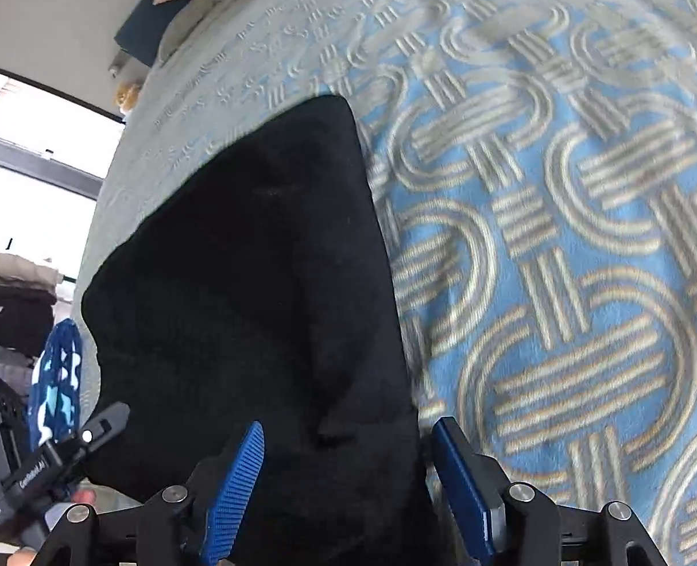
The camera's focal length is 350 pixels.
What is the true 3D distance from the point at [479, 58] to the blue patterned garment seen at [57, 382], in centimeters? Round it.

77 centimeters or so.

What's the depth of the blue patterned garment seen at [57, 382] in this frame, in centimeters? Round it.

The camera is 49 centimeters from the blue patterned garment seen at [57, 382].

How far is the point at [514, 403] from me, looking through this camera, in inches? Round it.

It's about 5 inches away.

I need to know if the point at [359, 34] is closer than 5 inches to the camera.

no

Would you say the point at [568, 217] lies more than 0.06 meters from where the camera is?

yes

